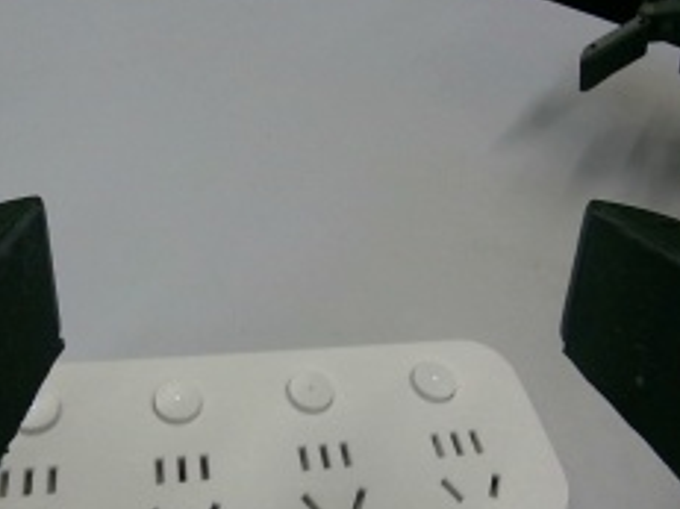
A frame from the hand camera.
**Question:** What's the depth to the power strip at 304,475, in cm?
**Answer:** 18.4

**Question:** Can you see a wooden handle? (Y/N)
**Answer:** N

